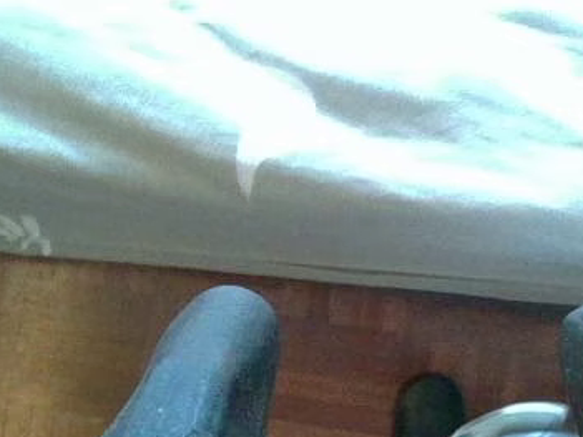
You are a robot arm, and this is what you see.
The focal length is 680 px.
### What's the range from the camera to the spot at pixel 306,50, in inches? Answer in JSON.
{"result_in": 9.4}

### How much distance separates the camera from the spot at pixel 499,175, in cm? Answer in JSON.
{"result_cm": 23.9}

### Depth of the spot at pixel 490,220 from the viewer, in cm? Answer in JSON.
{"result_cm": 25.0}

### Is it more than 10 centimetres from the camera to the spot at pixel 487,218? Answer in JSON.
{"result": true}

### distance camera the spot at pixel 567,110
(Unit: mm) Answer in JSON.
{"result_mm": 226}

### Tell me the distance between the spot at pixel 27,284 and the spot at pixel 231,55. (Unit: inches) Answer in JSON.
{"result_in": 20.3}

